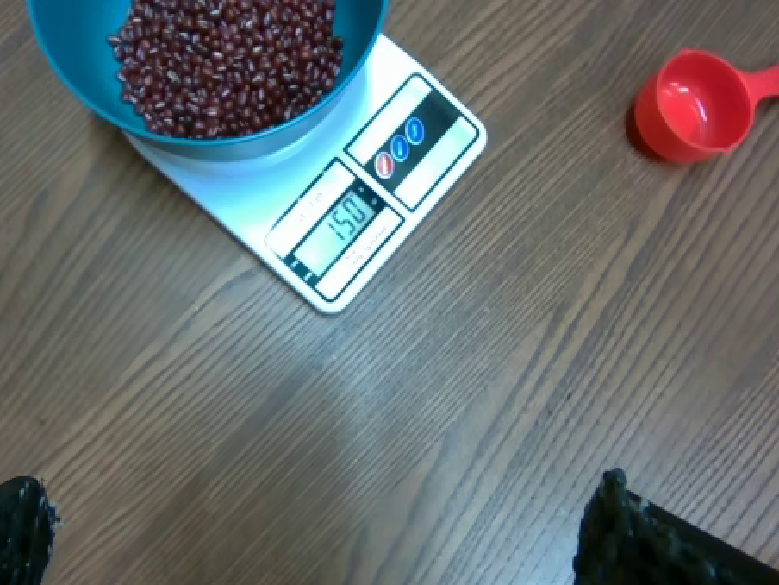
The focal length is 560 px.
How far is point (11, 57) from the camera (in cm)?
35.8
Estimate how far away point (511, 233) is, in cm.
35.0
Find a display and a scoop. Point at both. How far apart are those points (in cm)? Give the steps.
Display: pixel (343, 223), depth ~ 32.9 cm
Scoop: pixel (698, 97), depth ~ 35.0 cm
Offset in the image plane ~ 24.1 cm
Depth offset = 35.0 - 32.9 = 2.1 cm
Total distance = sqrt(offset in the image plane**2 + depth offset**2) = sqrt(24.1**2 + 2.1**2) = 24.2 cm
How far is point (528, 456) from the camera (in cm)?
33.2
